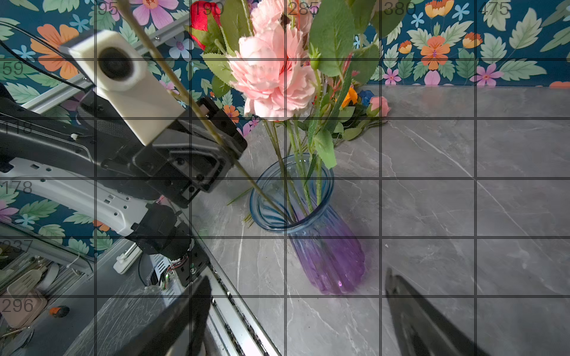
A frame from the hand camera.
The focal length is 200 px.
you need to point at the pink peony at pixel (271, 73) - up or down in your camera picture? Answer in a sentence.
For the fingers to point right at the pink peony at pixel (271, 73), the wrist-cam view says move up.
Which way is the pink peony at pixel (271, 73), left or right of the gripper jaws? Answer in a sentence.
Relative to my fingers, the pink peony at pixel (271, 73) is on my left.
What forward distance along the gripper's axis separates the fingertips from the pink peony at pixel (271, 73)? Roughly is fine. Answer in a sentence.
The along-axis distance from the fingertips to the pink peony at pixel (271, 73) works out to 10 centimeters.
